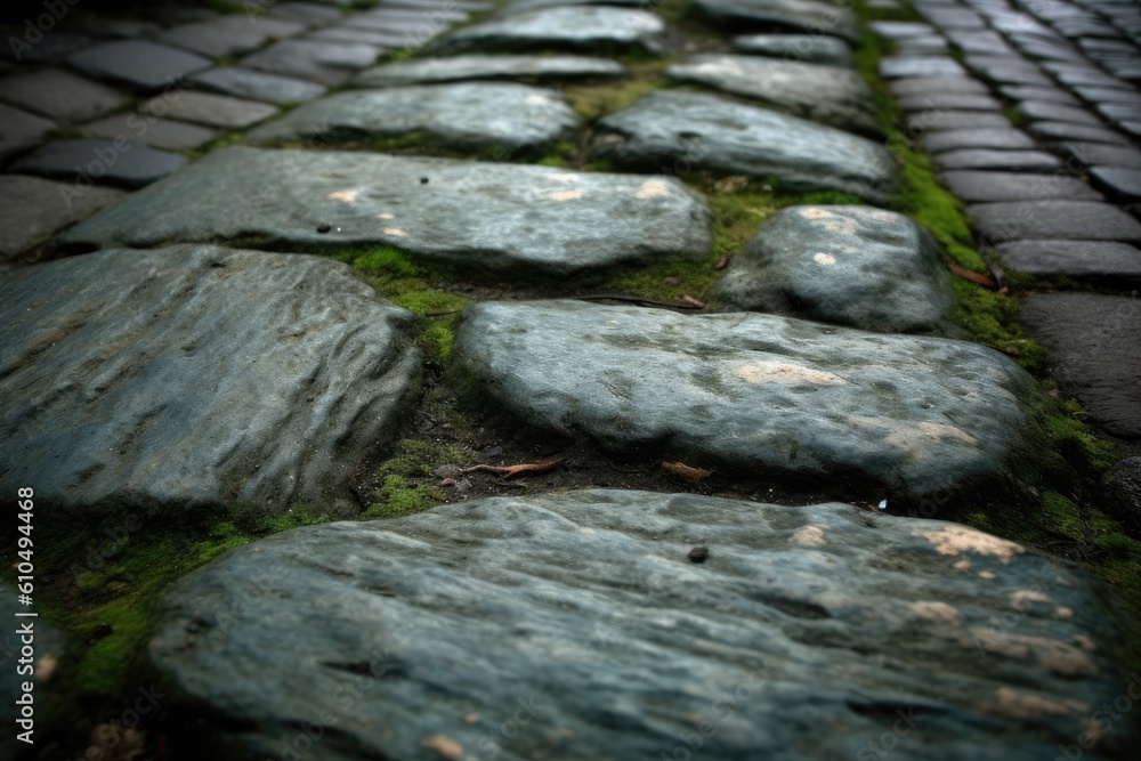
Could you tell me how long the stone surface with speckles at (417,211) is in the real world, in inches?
19.5

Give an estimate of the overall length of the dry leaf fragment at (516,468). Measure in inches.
2.1

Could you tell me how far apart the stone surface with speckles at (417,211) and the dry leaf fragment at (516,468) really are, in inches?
11.6

